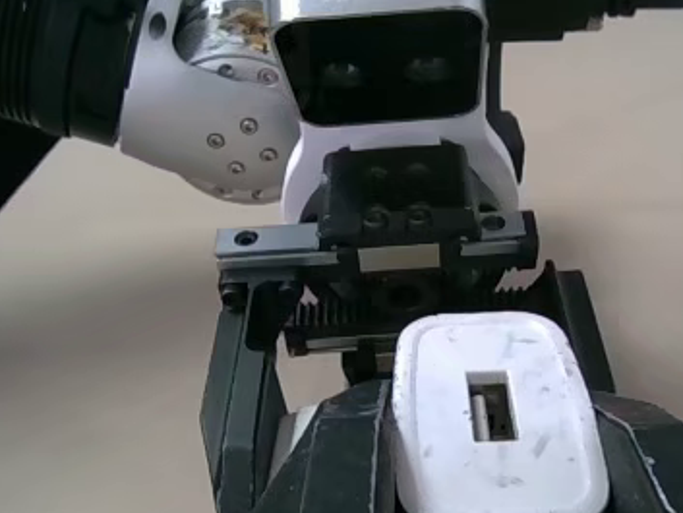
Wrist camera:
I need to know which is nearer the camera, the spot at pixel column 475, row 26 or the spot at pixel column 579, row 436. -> the spot at pixel column 579, row 436
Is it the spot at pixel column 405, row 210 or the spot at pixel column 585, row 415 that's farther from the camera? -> the spot at pixel column 405, row 210
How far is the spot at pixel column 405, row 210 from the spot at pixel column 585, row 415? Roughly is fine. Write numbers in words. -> nine centimetres
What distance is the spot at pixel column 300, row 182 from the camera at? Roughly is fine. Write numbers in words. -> nineteen centimetres
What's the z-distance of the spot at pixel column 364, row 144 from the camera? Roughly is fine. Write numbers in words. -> eighteen centimetres
